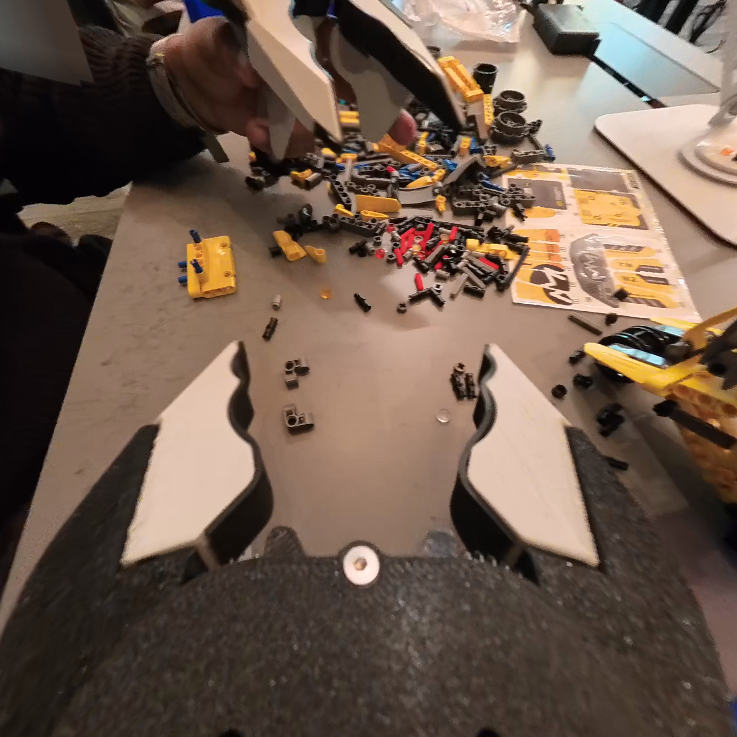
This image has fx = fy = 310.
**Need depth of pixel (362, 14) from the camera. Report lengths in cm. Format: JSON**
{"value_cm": 16.9}

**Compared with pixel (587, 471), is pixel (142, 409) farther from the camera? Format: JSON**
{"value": true}

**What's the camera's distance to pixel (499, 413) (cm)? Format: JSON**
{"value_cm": 9.0}

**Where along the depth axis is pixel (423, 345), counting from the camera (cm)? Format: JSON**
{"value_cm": 20.7}

